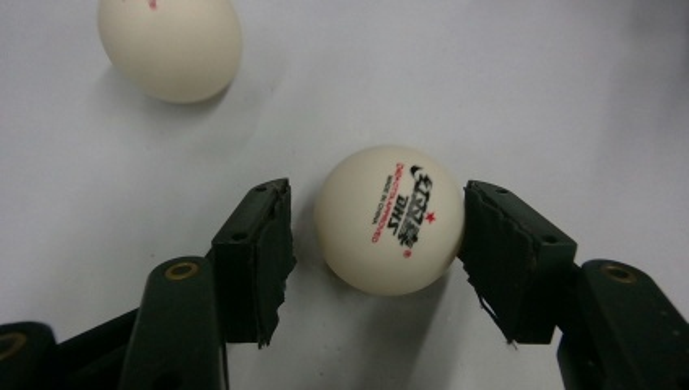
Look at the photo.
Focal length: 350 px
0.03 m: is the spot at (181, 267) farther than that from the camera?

Yes.

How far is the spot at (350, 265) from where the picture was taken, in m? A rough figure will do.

0.08 m.

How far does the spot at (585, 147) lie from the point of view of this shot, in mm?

131 mm.

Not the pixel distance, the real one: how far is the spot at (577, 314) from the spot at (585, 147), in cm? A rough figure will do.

9 cm.

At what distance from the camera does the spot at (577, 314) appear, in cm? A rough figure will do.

6 cm.

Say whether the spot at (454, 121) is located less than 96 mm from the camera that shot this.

No.

